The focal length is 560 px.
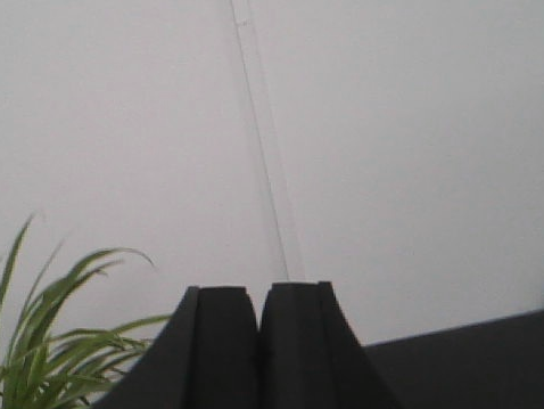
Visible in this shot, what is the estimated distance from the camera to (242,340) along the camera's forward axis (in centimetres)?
10.1

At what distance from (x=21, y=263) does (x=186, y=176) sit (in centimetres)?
29.7

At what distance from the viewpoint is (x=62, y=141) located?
34.25 inches

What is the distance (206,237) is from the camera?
2.993ft

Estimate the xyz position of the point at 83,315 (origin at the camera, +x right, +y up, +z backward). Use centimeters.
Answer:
(-30.7, -18.1, -91.6)

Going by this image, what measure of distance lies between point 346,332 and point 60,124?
33.46 inches

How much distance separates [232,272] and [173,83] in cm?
32.1

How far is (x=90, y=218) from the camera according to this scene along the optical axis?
89.2 cm

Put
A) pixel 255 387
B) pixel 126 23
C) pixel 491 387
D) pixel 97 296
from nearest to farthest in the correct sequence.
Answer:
pixel 255 387 < pixel 491 387 < pixel 126 23 < pixel 97 296

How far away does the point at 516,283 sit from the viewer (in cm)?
96.5

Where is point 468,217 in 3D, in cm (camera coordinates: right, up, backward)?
(32.6, -2.1, -94.0)

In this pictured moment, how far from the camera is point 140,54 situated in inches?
33.88

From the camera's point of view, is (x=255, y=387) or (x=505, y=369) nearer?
(x=255, y=387)

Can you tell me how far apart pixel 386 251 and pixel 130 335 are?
44.2cm

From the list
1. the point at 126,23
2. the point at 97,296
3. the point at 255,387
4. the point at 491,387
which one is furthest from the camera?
the point at 97,296

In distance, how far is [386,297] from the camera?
0.952 meters

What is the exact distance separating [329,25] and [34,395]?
2.157ft

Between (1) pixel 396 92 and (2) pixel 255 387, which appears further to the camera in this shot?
(1) pixel 396 92

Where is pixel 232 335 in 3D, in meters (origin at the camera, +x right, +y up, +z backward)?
(-0.007, -0.024, -0.102)

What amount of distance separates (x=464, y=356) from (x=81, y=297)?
609 millimetres

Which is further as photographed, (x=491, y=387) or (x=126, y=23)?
(x=126, y=23)

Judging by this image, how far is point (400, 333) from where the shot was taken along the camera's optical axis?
3.165 ft

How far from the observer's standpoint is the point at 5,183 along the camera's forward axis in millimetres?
872
